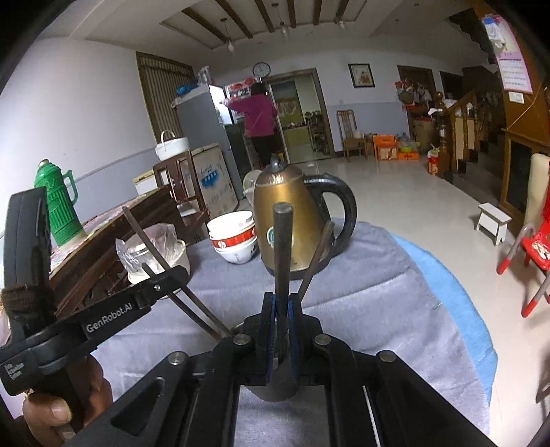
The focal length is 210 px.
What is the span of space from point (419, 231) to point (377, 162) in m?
2.386

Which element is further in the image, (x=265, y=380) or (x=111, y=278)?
(x=111, y=278)

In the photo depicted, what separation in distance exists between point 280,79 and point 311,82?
66.0 centimetres

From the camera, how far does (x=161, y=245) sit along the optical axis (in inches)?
16.87

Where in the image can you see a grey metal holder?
[275,385]

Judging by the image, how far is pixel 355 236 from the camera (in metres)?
0.503

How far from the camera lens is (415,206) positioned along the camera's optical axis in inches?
67.78

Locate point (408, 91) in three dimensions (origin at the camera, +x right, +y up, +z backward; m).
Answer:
(2.757, 3.189, -2.960)

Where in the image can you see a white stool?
(492, 220)

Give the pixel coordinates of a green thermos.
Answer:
(57, 206)

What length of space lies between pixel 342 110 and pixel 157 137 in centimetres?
344.1

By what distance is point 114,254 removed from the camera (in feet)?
1.742

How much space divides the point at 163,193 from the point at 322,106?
4.017 metres

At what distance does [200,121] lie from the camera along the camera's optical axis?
2321mm

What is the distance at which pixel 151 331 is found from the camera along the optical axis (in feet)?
1.223

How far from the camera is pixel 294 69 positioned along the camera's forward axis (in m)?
3.169

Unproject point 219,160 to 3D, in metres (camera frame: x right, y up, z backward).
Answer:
(-0.688, 0.965, -2.279)

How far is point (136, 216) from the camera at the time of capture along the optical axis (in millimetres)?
646

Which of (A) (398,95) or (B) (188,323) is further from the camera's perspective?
(A) (398,95)

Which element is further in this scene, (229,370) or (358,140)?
(358,140)
